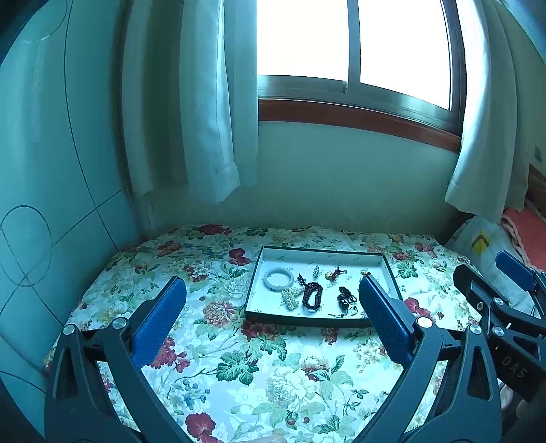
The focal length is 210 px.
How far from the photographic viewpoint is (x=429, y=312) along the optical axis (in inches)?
14.15

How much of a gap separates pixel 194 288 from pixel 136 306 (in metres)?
0.152

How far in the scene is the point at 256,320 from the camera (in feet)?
1.223

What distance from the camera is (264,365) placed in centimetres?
29.7

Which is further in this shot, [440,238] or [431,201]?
[440,238]

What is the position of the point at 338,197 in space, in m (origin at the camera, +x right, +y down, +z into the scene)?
(0.233, -0.079, 0.720)

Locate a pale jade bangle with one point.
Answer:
(278, 278)

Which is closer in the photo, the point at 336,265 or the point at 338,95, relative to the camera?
the point at 336,265

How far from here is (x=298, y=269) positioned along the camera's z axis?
51.5 cm

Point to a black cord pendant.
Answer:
[345,296]

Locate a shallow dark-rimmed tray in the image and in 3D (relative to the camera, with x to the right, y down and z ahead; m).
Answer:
[321, 253], at (0.125, 0.086, 0.530)

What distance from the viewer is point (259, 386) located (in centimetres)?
26.1

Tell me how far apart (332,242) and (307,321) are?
0.316m

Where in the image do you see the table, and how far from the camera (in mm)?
(239, 368), 289 mm

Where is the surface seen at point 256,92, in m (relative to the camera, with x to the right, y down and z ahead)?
(-0.045, -0.350, 0.499)

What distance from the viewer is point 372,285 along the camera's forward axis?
0.318 feet

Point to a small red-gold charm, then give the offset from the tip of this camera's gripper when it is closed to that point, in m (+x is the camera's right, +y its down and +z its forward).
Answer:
(333,273), offset (0.147, 0.096, 0.356)

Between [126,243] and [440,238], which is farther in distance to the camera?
[440,238]

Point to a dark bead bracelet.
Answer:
[312, 295]

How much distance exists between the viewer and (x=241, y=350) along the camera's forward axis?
322mm

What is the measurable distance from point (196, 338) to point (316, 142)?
24.82 inches

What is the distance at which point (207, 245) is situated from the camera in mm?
621

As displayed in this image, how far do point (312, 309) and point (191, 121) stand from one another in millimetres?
490
